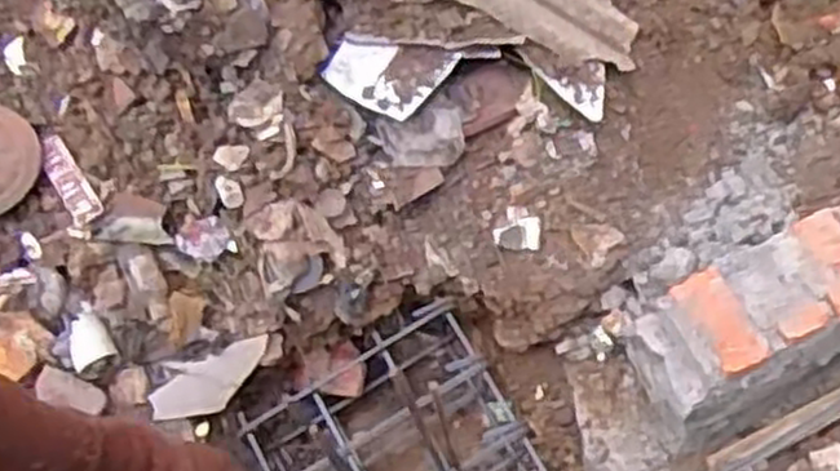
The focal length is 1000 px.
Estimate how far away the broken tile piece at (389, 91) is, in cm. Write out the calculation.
Opposite edges: (320, 72), (437, 87)
Actual span ≈ 18.2 cm
Span in the image = √((437 − 320)² + (87 − 72)²) = 118 px
Depth = focal length × actual span ÷ span in the image = 1000 × 18.2 ÷ 118 = 154.2 cm
